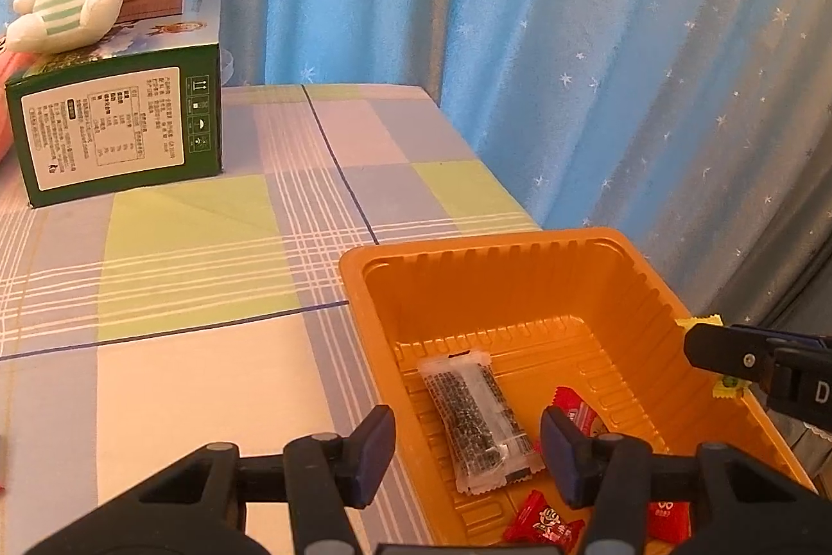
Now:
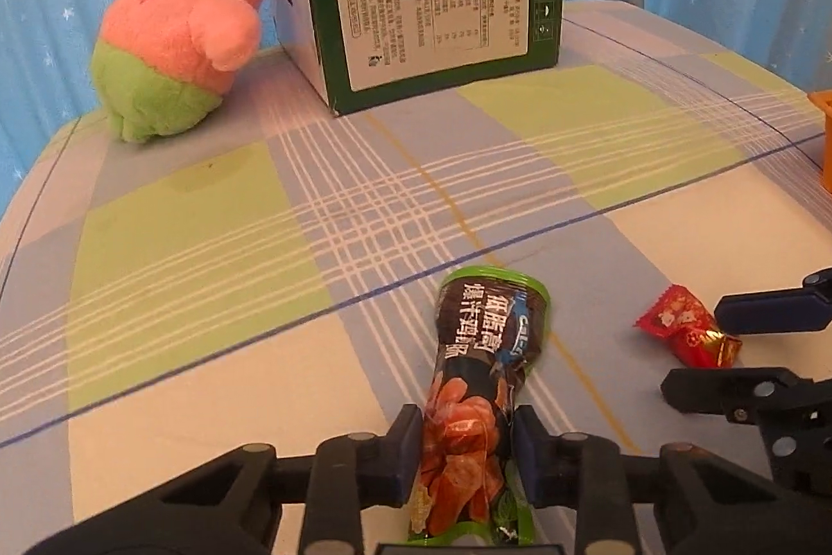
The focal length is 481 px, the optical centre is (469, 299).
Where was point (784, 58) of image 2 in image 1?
[638, 164]
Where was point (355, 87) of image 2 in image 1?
[41, 188]
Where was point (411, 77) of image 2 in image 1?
[81, 182]
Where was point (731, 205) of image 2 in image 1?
[215, 361]
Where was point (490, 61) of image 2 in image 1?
[147, 170]
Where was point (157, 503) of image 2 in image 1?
on the gripper
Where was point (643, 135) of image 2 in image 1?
[205, 268]
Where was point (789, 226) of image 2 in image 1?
[264, 397]
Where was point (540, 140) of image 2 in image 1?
[116, 263]
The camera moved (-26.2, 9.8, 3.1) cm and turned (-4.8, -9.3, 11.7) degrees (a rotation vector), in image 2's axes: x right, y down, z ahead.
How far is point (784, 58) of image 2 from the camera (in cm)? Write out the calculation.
Match in image 1: (638, 164)
Lens distortion: too large to triangulate
Depth by eye ≈ 75.1 cm
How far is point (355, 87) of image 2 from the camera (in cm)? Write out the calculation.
Match in image 1: (41, 188)
Lens distortion: too large to triangulate
Depth by eye ≈ 30.8 cm
